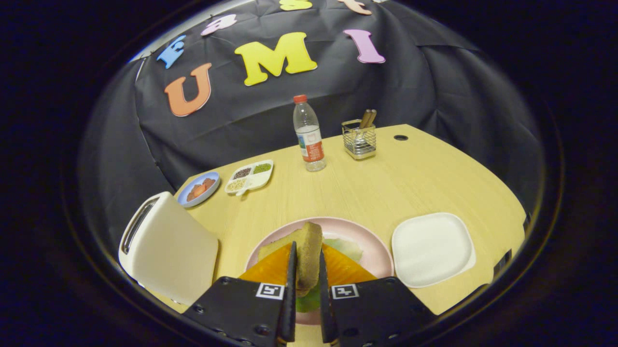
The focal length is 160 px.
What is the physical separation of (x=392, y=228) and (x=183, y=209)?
0.348 m

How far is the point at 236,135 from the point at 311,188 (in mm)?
557

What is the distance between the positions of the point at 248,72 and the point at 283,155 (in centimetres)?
52.2

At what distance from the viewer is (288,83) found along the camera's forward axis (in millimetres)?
587

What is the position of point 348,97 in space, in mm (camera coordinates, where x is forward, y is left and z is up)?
(652, -170, 450)

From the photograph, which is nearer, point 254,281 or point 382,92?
point 254,281

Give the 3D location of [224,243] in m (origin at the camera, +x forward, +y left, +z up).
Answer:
(0.259, 0.187, -0.158)

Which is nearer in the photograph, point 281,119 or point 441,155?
point 441,155

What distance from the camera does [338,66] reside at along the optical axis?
55.1 cm

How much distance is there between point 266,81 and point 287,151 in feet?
1.358

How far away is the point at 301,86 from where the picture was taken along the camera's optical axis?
60.1cm

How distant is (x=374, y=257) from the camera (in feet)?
0.584

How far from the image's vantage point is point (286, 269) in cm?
9.0

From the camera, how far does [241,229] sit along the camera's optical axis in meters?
0.291

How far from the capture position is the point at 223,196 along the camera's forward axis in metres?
0.421

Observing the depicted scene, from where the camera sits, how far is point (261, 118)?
65.8cm

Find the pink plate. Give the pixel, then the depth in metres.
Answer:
(372, 241), 0.197 metres

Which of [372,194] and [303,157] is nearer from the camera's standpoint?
[372,194]
